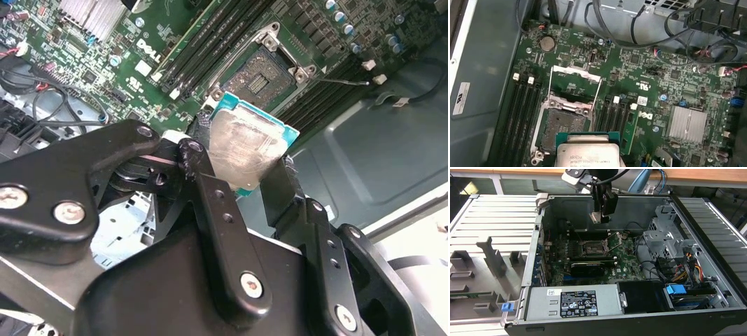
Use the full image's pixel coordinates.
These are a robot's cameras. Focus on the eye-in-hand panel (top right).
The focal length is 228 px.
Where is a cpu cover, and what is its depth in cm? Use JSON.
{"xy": [574, 81], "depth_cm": 31.4}
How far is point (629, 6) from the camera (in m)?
0.24
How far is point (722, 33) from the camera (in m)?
0.25
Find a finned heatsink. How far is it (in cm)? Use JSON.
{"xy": [689, 124], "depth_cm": 29.8}
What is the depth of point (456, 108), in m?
0.20
